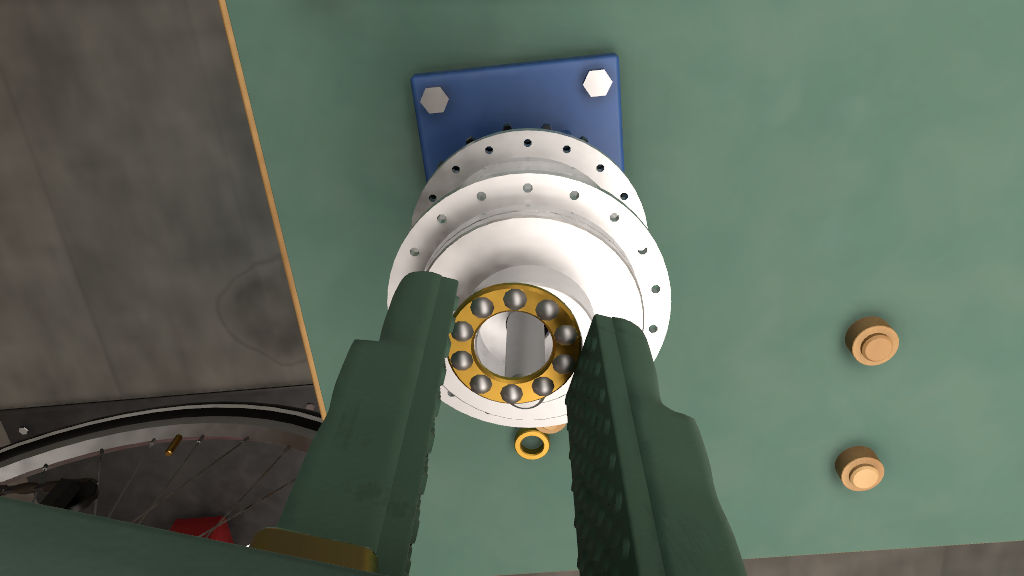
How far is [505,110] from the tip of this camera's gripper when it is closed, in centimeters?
17.2

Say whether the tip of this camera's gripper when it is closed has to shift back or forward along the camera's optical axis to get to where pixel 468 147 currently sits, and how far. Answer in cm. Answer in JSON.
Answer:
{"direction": "forward", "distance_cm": 9.9}

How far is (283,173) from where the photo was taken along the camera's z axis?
32.6 cm

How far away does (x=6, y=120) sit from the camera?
3.881ft

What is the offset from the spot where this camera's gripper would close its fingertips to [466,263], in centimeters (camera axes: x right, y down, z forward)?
(-1.2, -1.6, 5.6)

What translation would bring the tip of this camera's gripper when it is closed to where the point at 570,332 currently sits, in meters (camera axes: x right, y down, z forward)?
(0.011, -0.002, -0.005)

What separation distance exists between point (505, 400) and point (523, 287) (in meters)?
0.024

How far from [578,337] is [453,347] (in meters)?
0.024

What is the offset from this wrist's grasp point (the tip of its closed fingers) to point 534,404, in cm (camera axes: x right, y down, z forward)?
(0.5, 1.7, 3.2)

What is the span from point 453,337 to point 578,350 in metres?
0.024

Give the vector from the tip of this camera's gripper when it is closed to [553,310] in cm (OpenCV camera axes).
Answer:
(0.7, -0.6, -0.7)

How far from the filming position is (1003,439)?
37.5 centimetres

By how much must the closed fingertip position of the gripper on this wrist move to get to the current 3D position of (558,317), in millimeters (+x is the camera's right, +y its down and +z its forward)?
(8, -4, -5)

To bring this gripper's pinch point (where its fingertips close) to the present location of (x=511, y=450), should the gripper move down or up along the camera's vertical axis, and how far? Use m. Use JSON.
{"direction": "down", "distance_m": 0.069}

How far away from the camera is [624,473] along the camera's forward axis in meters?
0.106

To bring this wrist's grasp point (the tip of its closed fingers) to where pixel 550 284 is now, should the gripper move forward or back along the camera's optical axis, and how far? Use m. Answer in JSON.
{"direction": "forward", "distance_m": 0.046}

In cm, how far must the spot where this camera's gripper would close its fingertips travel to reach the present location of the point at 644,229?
7.4

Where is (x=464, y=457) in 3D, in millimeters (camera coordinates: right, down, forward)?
(-23, 83, 386)

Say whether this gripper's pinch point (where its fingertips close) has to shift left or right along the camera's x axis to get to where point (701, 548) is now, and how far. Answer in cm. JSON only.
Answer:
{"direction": "right", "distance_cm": 2.2}

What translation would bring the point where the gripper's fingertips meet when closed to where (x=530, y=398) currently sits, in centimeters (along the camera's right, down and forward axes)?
(0.3, 1.2, 0.3)
